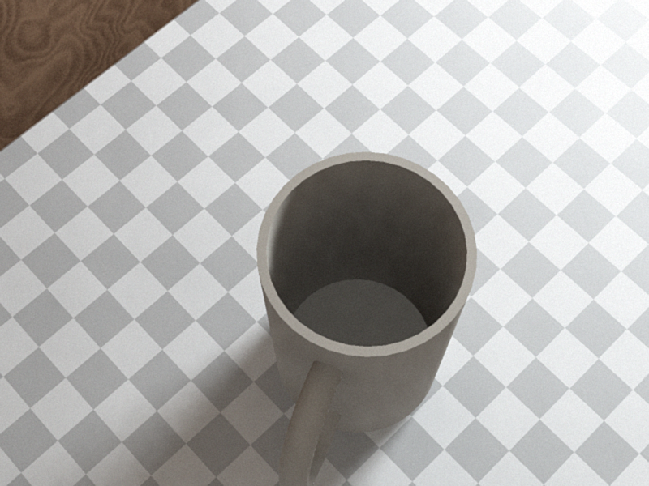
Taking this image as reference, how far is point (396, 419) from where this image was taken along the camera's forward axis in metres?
0.377

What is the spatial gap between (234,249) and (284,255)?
0.277ft

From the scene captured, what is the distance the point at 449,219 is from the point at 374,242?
63 mm

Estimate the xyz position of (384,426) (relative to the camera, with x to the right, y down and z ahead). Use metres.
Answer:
(0.024, 0.073, 0.380)

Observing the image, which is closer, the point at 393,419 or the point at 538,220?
the point at 393,419

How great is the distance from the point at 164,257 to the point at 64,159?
0.067 metres

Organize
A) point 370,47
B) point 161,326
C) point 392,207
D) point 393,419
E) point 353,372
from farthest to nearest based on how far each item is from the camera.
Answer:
point 370,47 → point 161,326 → point 393,419 → point 392,207 → point 353,372

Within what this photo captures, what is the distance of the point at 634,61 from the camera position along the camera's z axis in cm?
44.7

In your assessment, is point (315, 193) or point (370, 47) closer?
point (315, 193)

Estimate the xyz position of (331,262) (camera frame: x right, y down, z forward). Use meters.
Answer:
(0.003, 0.008, 0.379)

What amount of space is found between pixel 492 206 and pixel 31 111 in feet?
1.003

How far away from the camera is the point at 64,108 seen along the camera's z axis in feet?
1.442

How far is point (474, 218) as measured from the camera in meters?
0.417

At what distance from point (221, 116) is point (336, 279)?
0.098 m

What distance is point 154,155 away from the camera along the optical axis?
0.430 metres

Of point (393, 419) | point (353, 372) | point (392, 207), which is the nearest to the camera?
point (353, 372)

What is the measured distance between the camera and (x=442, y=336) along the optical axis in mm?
291

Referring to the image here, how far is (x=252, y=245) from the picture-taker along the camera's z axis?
1.356ft

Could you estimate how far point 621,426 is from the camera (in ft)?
1.256

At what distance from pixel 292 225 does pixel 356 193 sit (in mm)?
24

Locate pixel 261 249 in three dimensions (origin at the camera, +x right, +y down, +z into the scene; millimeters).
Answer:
(-19, 2, 290)

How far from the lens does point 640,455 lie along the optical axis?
37.8 centimetres
